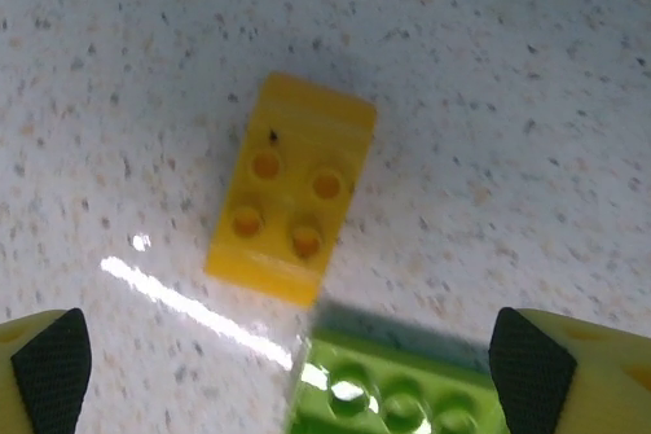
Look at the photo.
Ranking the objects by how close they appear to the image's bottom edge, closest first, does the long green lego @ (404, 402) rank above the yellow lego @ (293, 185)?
yes
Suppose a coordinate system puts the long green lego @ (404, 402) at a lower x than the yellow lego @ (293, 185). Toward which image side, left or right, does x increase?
left
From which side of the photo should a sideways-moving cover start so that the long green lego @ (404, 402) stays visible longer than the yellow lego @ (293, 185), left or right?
left
